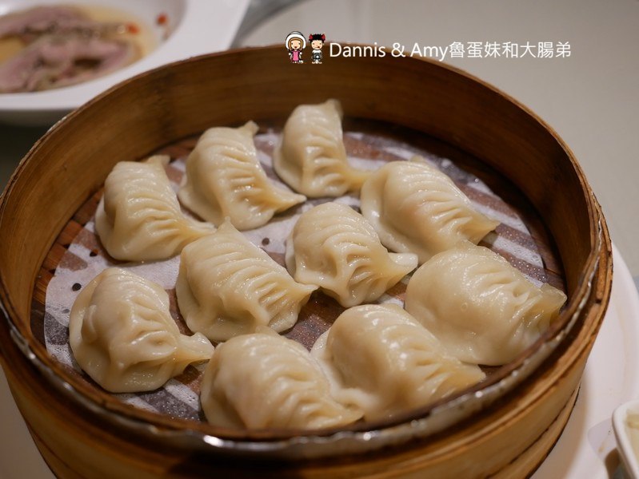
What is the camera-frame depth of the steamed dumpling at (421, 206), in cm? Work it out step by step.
Edges: (387, 163), (476, 244)
Actual size across the line of sight ≈ 5.9 cm
Size in pixels = √((476 - 387)² + (244 - 163)²) = 120 px
Focal length ≈ 850 px
Depth = focal length · actual size / size in pixels = 850 · 5.9 / 120 = 41.8 cm
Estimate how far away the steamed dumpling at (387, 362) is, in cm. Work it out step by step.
Edges: (341, 313), (448, 396)
Actual size across the line of sight ≈ 5.5 cm
Size in pixels = √((448 - 341)² + (396 - 313)²) = 135 px
Depth = focal length · actual size / size in pixels = 850 · 5.5 / 135 = 34.6 cm
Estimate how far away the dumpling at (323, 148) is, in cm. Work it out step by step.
Edges: (329, 99), (329, 197)
Actual size across the line of sight ≈ 5.2 cm
Size in pixels = 197 - 99 = 98 px
Depth = focal length · actual size / size in pixels = 850 · 5.2 / 98 = 45.1 cm
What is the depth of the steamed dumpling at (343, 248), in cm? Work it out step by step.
Edges: (298, 217), (393, 286)
Actual size across the line of sight ≈ 5.4 cm
Size in pixels = √((393 - 298)² + (286 - 217)²) = 117 px
Depth = focal length · actual size / size in pixels = 850 · 5.4 / 117 = 39.2 cm
